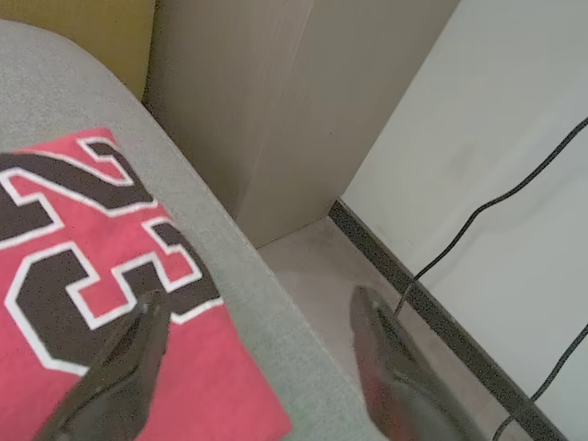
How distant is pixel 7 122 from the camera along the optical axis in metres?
0.25

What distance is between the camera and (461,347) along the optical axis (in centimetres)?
76.7

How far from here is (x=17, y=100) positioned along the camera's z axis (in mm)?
268

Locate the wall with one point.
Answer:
(583, 130)

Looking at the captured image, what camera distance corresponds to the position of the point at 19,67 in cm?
29.3
